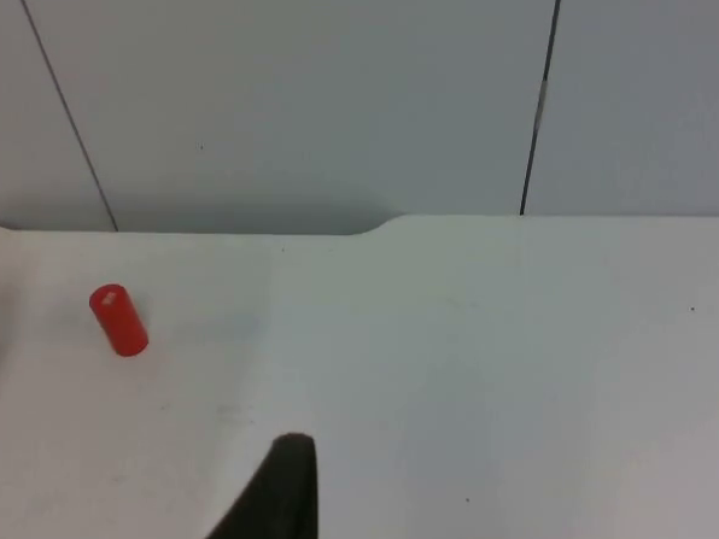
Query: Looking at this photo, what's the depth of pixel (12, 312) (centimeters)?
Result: 64.7 centimeters.
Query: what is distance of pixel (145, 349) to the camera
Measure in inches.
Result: 24.0 inches.
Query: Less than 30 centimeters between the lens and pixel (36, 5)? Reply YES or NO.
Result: NO.
